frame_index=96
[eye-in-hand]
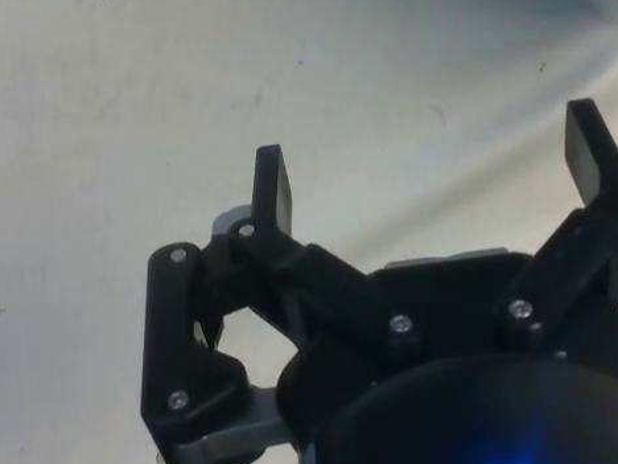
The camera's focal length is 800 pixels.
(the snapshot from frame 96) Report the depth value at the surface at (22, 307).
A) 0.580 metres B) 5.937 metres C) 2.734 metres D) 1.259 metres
A
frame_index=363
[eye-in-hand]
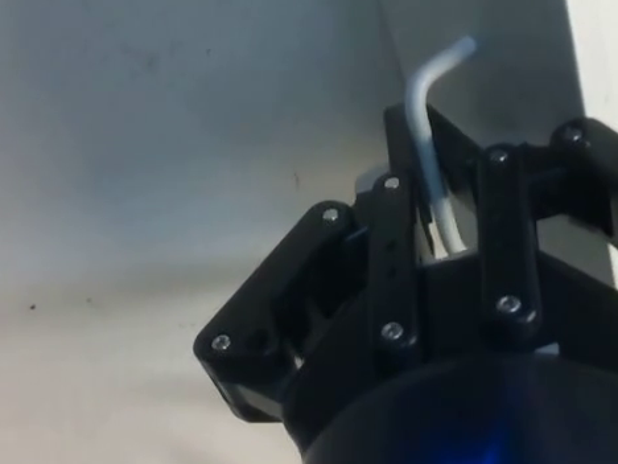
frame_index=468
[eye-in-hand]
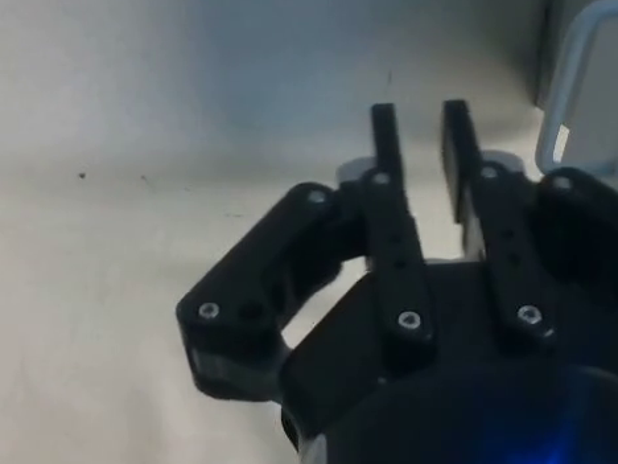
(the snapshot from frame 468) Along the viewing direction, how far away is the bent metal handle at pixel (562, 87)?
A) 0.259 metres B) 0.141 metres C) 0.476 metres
A
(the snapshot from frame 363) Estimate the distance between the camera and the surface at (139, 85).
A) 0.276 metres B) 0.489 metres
B
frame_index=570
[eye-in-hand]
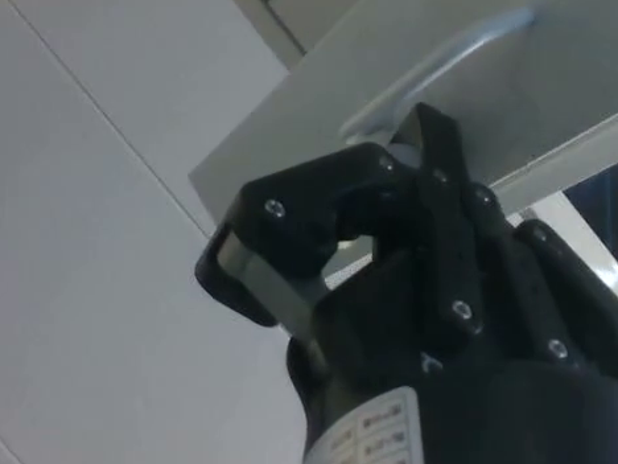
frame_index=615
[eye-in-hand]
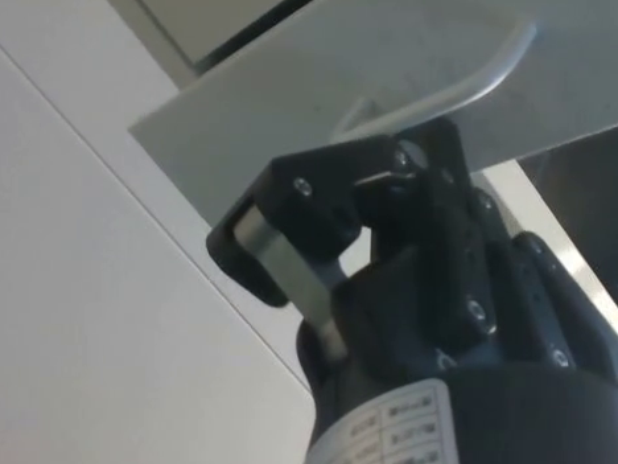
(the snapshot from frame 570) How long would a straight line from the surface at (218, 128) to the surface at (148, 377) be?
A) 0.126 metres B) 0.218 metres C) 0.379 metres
C
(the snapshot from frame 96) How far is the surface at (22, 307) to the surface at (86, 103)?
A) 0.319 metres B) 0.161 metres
B
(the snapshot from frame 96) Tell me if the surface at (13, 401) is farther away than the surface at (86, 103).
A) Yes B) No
A
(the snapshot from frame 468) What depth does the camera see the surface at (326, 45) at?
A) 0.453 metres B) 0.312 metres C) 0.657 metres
A
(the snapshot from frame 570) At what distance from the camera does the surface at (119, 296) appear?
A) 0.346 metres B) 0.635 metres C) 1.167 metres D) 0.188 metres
C
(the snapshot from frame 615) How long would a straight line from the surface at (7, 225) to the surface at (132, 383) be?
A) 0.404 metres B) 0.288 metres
B
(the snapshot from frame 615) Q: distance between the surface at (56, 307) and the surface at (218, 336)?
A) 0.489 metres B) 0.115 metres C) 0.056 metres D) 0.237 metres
D
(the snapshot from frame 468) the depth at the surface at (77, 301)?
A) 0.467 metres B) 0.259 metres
A
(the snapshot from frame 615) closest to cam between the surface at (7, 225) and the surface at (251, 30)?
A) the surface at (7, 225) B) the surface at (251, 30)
B
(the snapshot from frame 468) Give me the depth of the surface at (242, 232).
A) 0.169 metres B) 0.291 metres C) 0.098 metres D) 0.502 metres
D
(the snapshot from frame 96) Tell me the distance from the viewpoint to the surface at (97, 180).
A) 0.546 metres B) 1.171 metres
A
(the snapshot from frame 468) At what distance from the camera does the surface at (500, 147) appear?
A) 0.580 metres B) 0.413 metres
A
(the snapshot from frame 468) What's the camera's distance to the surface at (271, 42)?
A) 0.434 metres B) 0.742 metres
A
